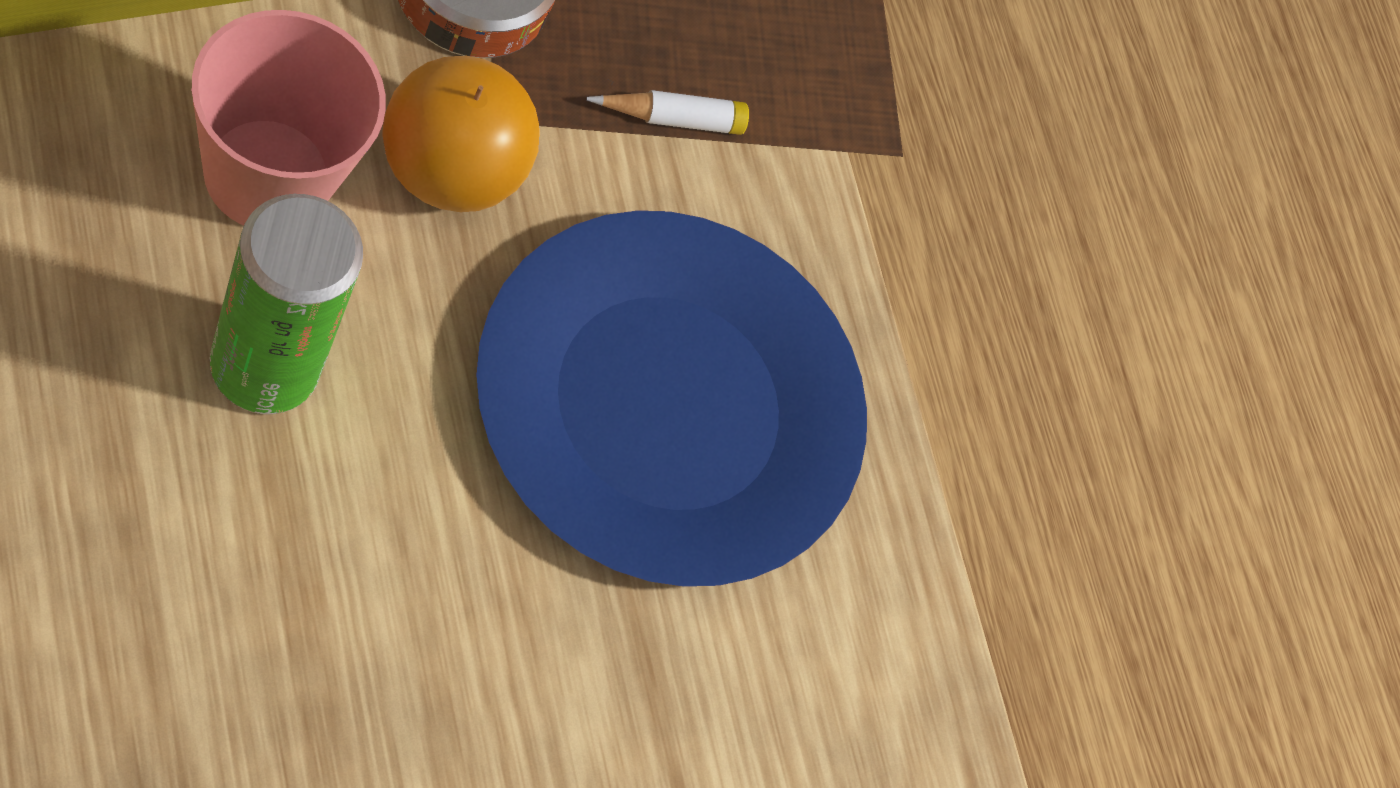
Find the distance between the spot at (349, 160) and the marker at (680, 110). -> ~21.6 cm
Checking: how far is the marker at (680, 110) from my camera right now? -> About 118.7 cm.
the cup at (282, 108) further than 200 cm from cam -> No.
